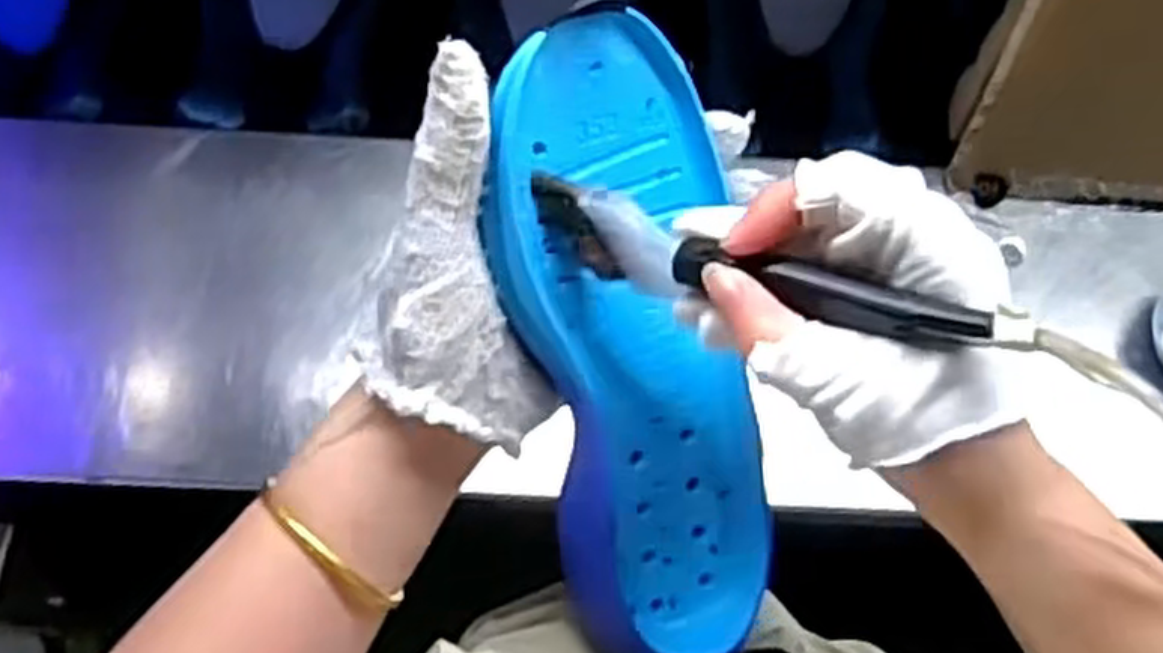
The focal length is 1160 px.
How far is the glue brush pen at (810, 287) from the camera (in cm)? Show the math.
Edges: (530, 191), (1031, 345)
True span across the line of sight ≈ 15.9 cm
Span in pixels = sqrt((1031 - 530)^2 + (345 - 191)^2) = 524 px
Distance = focal length * true span / span in pixels = 1160 * 15.9 / 524 = 35.2 cm
